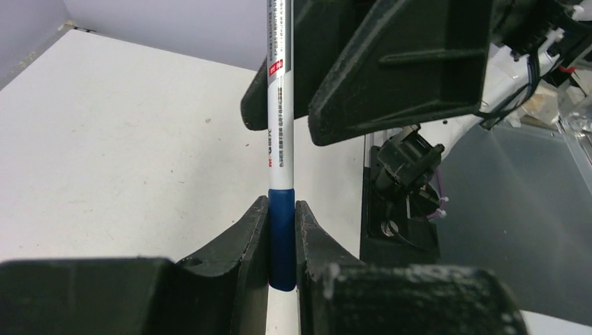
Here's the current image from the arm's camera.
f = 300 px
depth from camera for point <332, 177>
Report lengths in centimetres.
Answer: 56.6
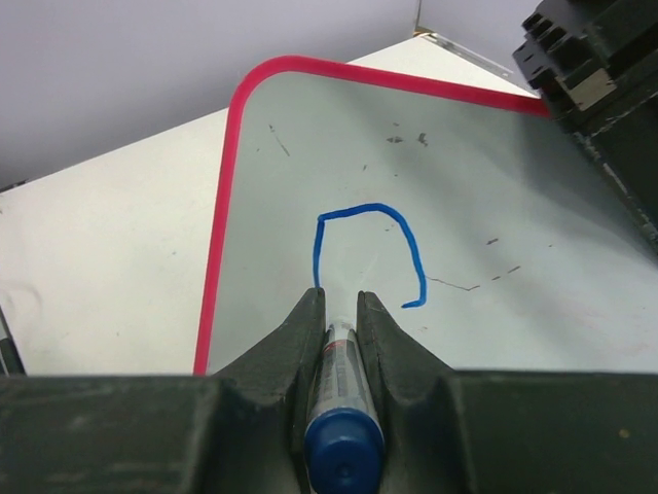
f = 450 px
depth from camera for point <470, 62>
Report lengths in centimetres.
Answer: 73.9
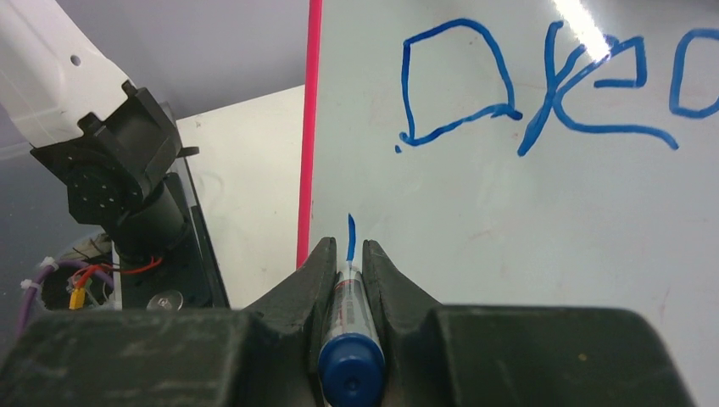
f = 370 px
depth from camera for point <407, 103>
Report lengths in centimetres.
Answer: 15.3
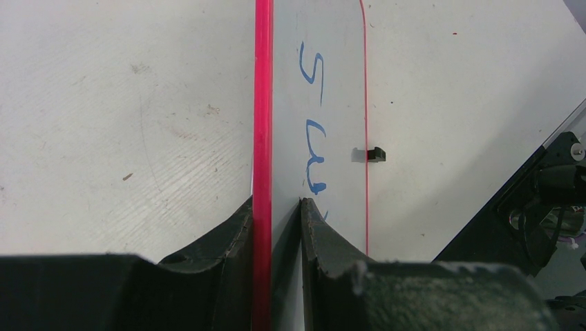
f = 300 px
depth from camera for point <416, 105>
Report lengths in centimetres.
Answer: 43.5
